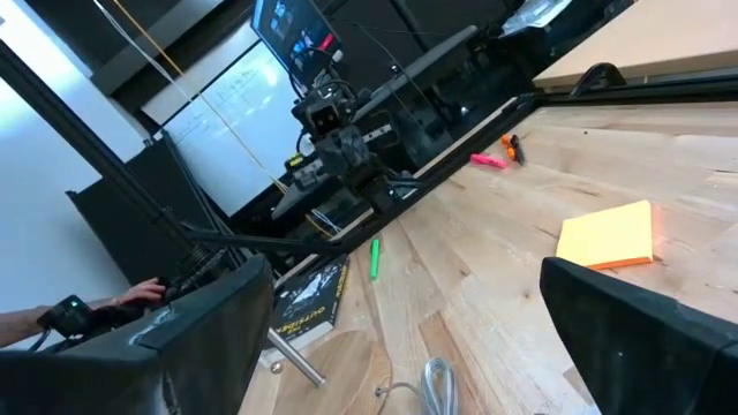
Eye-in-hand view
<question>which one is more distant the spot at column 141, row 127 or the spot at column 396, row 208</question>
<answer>spot at column 141, row 127</answer>
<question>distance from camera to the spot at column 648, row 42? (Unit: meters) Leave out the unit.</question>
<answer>0.704</answer>
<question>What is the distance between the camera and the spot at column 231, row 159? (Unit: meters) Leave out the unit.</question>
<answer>3.070</answer>
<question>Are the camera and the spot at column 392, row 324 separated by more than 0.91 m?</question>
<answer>No.</answer>
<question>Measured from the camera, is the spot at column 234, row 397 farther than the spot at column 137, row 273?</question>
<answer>No.</answer>
